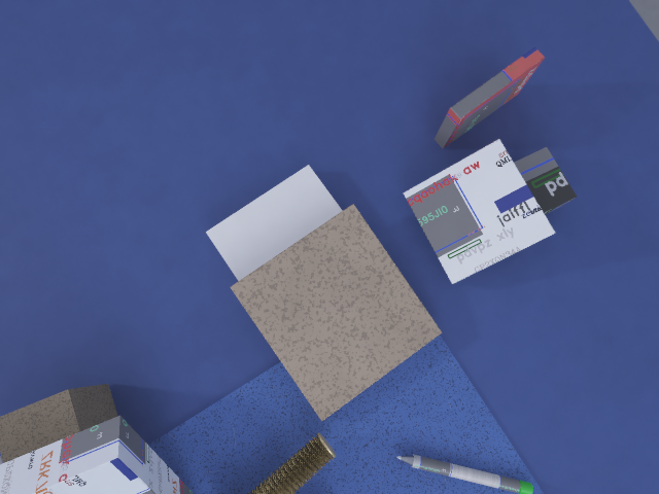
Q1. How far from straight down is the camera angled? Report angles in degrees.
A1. about 12 degrees

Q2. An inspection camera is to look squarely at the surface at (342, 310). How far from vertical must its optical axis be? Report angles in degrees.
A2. about 10 degrees

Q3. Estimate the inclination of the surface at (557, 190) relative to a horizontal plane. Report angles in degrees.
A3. about 0 degrees

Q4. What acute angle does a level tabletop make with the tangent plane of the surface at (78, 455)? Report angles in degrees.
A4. about 40 degrees

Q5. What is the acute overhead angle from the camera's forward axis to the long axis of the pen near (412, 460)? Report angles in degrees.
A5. about 79 degrees

